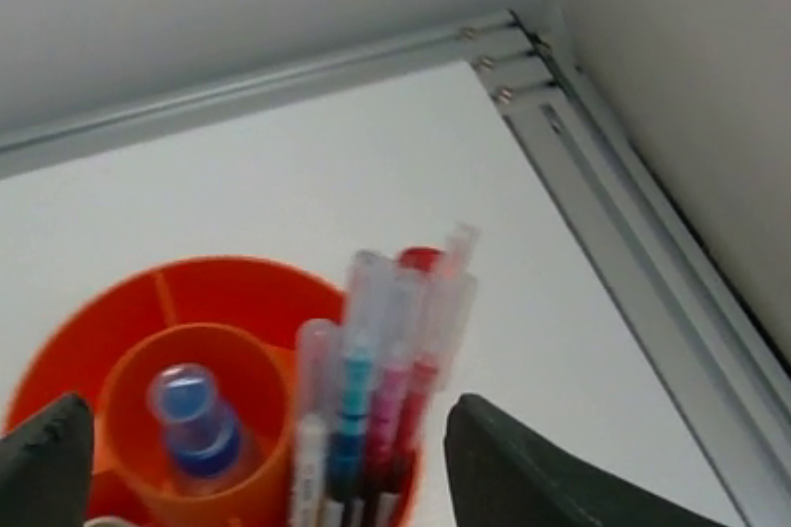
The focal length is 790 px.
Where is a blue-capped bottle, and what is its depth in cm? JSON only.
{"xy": [211, 447], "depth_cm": 23.0}
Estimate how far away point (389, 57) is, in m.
0.52
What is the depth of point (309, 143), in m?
0.47
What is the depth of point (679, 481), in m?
0.35
